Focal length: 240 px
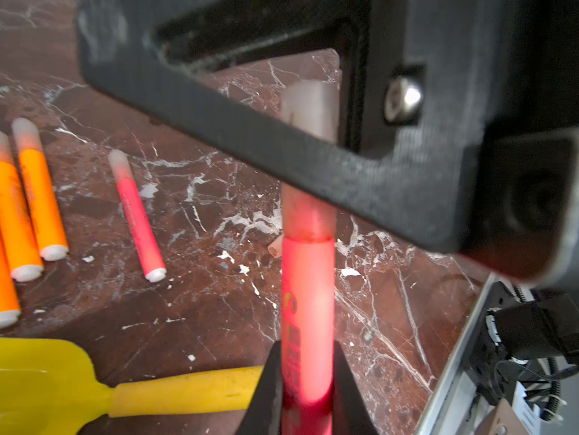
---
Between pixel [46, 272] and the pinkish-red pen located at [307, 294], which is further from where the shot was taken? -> pixel [46, 272]
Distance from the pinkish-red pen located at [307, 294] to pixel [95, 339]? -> approx. 205 mm
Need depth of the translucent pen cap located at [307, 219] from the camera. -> approx. 60 mm
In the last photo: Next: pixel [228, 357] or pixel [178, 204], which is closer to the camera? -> pixel [228, 357]
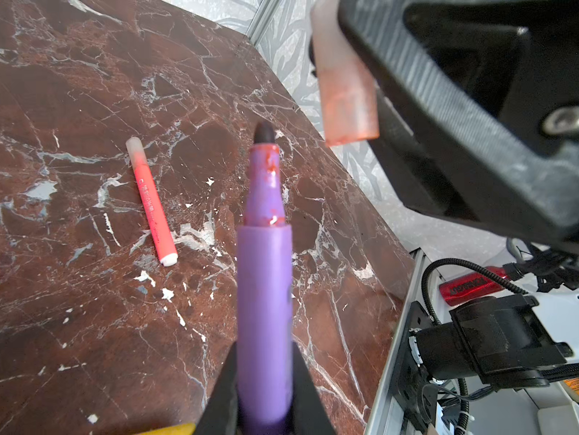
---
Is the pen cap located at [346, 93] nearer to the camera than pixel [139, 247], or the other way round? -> the pen cap located at [346, 93]
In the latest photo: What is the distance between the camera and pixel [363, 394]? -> approx. 287 mm
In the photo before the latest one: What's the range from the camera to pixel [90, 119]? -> approx. 281 mm
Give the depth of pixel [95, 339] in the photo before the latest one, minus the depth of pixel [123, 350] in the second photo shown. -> 30 mm
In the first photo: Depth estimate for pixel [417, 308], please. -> approx. 312 mm
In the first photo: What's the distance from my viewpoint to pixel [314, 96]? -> approx. 60 mm
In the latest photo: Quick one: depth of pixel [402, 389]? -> approx. 319 mm
